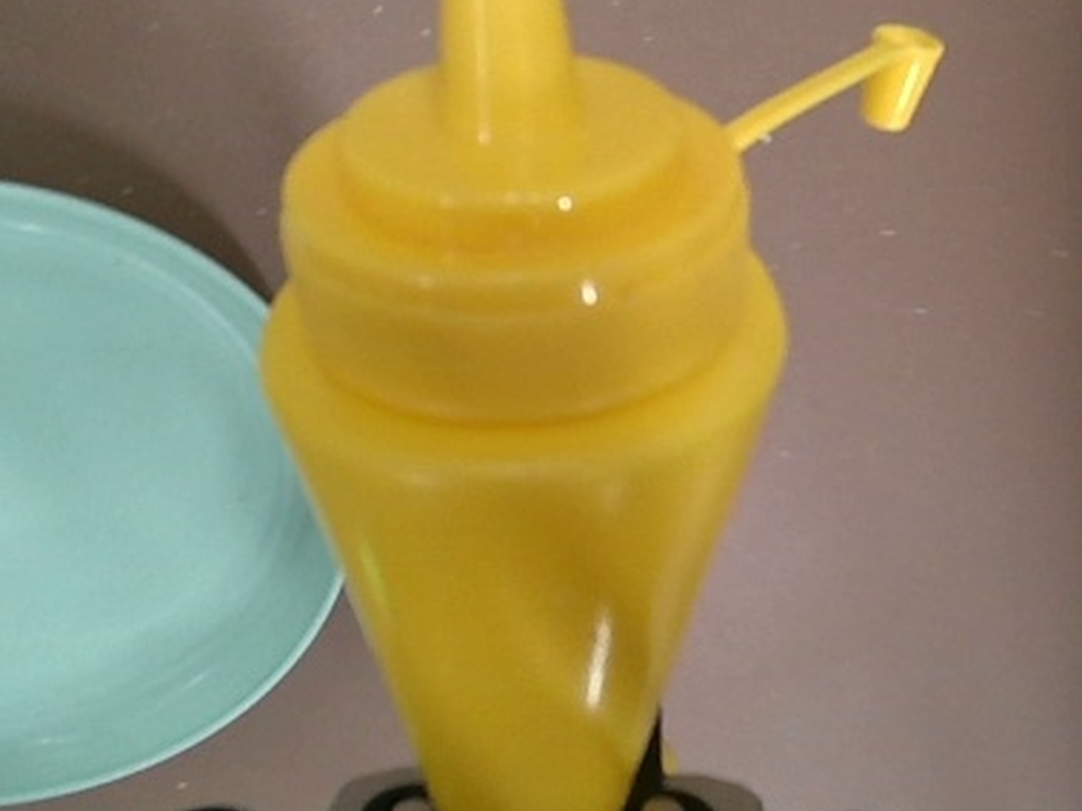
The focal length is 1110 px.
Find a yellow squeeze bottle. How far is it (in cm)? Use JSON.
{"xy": [526, 341], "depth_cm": 9.3}
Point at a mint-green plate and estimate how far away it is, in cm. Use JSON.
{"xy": [24, 552], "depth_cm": 32.4}
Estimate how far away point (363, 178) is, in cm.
9.4
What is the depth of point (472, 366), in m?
0.093
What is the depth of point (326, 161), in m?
0.100
